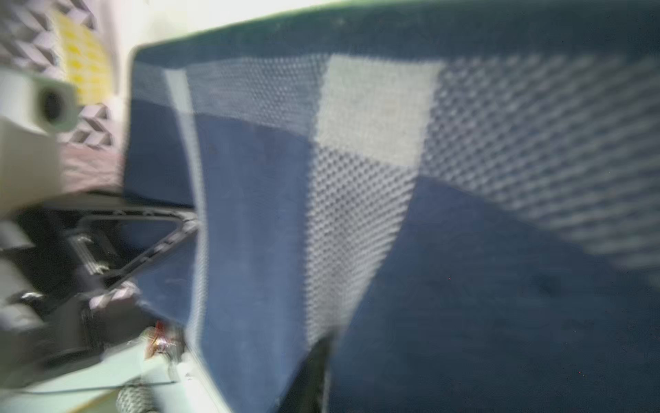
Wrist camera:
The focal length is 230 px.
[request] depth from camera for the spot at [107, 44]
I need it in millimeters. Use a full sentence.
[reply] The camera's distance to the spot at [107, 44] comes out to 315 millimetres.
[request] depth from camera for the spot at [239, 74]
I need it in millimeters. Use a full sentence.
[reply] The camera's distance to the spot at [239, 74] comes out to 92 millimetres.
[request] depth from camera for the spot at [189, 328]
I need it in millimeters. Use a full sentence.
[reply] The camera's distance to the spot at [189, 328] comes out to 191 millimetres.
[request] depth from camera for the spot at [198, 210]
I need it in millimeters. Use a full sentence.
[reply] The camera's distance to the spot at [198, 210] comes out to 158 millimetres.
[request] depth from camera for the spot at [371, 64]
I need it in millimeters. Use a full sentence.
[reply] The camera's distance to the spot at [371, 64] comes out to 62 millimetres.
